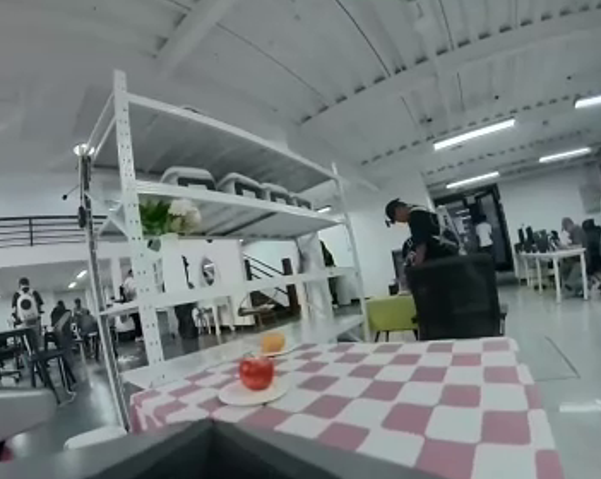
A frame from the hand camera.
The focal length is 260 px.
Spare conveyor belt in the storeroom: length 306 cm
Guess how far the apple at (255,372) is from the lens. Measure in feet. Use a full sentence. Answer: The apple at (255,372) sits 1.6 feet from the camera.
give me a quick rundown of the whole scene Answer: It's a large open indoor workspace with a white ceiling and strip lights. A table with a checkered cloth is in front, with metal shelving behind it. Several people are standing or sitting around the room in the background.
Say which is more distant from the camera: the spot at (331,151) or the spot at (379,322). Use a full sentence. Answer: Checking the spot at (331,151) against the spot at (379,322), the farther from the camera turns out to be the spot at (331,151).
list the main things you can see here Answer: Checkered tablecloth, fruit, plates, shelving, bins, flowers, chairs, people
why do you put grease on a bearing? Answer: Grease cuts friction and wear between the moving parts and helps keep dirt and moisture out.
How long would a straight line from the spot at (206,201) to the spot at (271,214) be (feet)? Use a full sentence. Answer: The distance separating the spot at (206,201) and the spot at (271,214) is roughly 2.0 feet.
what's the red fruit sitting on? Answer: A white plate
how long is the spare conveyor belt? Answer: The spare conveyor belt is 306 cm long.
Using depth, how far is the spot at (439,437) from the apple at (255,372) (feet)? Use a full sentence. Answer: The spot at (439,437) and the apple at (255,372) are 1.1 feet apart.
